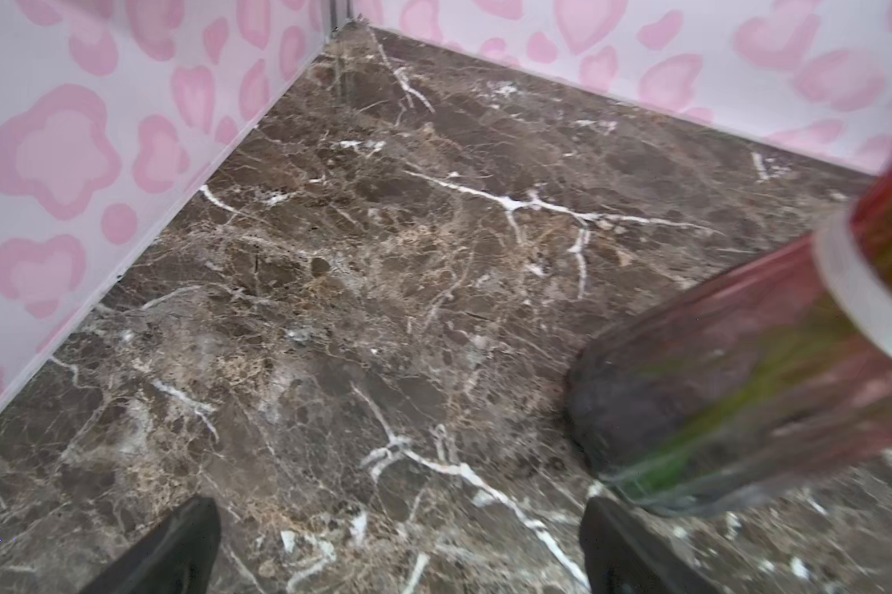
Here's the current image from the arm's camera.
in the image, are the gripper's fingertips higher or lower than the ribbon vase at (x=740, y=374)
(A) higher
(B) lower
(B) lower
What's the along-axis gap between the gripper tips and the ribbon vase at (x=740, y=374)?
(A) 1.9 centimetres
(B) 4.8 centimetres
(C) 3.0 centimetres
(B) 4.8 centimetres
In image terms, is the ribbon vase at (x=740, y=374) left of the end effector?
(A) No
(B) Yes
(A) No
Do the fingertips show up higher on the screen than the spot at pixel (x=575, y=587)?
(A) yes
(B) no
(A) yes
